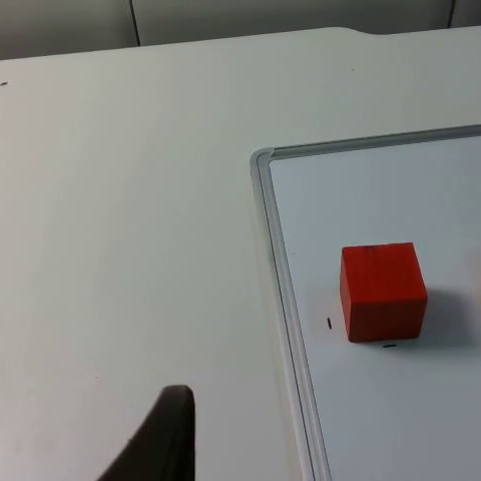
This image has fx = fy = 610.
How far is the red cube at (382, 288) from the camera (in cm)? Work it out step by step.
Real span ≈ 6.9 cm
Opposite edges: (380, 245), (386, 340)
Span in pixels = sqrt((386 - 380)^2 + (340 - 245)^2) = 95 px
Depth = focal length * real span / span in pixels = 610 * 6.9 / 95 = 44.3 cm
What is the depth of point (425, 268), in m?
0.488
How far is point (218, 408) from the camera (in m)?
0.427
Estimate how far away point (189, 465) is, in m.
0.094
